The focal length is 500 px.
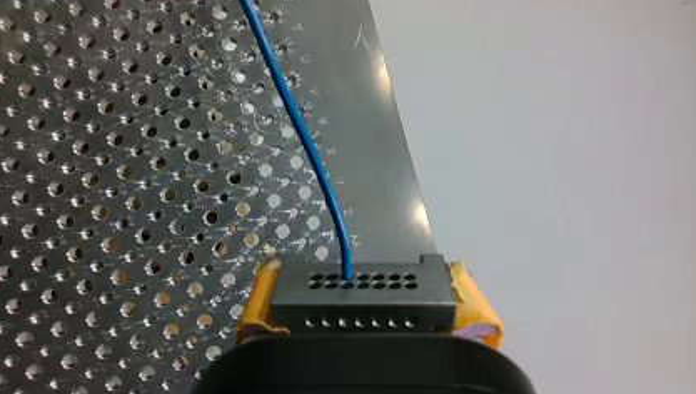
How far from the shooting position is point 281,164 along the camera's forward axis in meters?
0.31

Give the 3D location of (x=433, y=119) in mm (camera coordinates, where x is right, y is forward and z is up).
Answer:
(60, 355, 55)

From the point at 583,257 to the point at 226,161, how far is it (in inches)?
10.40

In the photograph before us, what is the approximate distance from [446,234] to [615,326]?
14.8 cm

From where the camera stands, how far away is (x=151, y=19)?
308 millimetres

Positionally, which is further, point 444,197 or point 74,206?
point 444,197

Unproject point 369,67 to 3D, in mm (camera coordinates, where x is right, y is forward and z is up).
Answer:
(14, 324, 83)

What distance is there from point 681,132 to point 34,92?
44.4 cm

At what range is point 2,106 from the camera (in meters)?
0.30

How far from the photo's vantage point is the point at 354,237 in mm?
318

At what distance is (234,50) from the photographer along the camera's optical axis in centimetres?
31.3

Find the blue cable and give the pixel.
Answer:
(306, 139)

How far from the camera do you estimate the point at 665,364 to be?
1.244 feet

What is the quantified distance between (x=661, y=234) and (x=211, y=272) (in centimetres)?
32.8

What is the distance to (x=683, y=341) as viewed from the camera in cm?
38.1

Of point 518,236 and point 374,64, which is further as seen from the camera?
point 518,236

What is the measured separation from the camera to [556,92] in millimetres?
369

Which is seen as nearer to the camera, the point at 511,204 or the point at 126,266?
the point at 126,266

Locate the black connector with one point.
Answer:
(364, 299)
